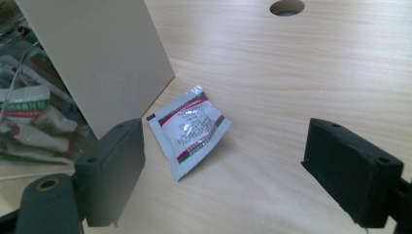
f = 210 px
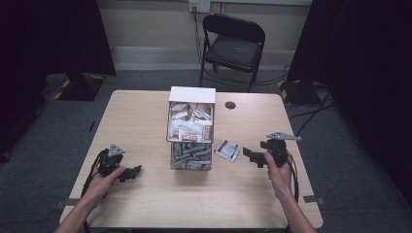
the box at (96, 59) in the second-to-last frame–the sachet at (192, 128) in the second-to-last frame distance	4 inches
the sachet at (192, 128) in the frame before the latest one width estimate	3 inches
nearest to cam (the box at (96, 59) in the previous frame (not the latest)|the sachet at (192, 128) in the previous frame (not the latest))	The box
